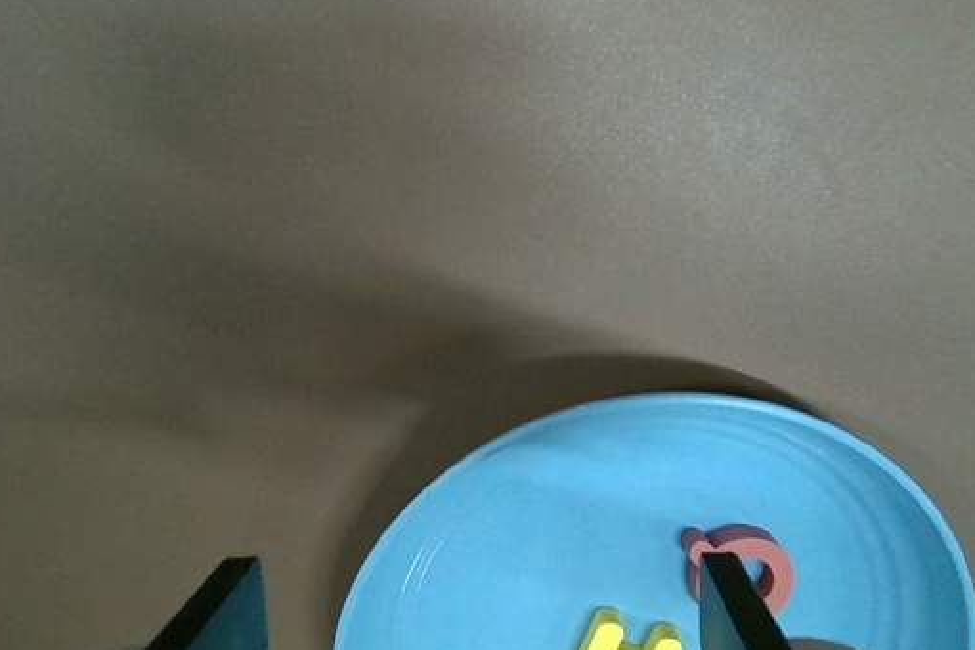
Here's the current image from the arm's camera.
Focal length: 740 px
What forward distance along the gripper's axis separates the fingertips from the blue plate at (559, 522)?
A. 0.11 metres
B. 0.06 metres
B.
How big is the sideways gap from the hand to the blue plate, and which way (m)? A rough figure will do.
0.02 metres right.
